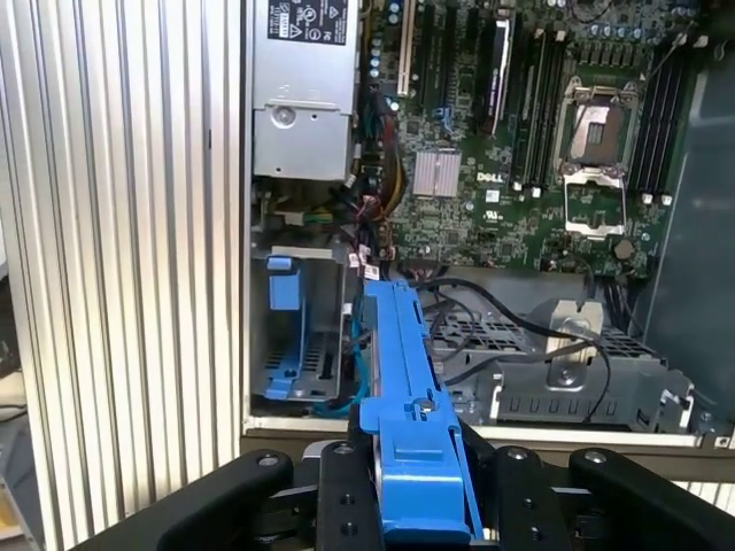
Question: Under 6 cm from the camera, the point at (399, 426)? True or false?
Answer: false

Question: Report the depth value at the point at (516, 352). Report lengths in centimetres.
Answer: roughly 40.4 cm

Question: What is the depth value of the point at (82, 223), in centimetres?
Answer: roughly 51.1 cm

